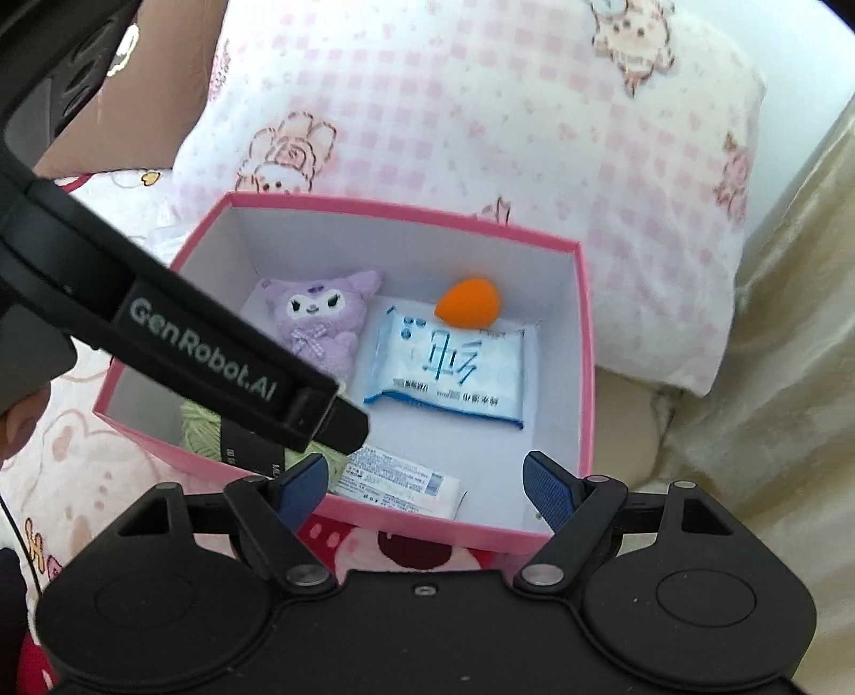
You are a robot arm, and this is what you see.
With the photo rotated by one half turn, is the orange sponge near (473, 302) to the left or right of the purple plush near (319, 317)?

left

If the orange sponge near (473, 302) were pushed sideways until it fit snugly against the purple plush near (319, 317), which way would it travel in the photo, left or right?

left

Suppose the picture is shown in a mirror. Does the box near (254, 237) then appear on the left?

no

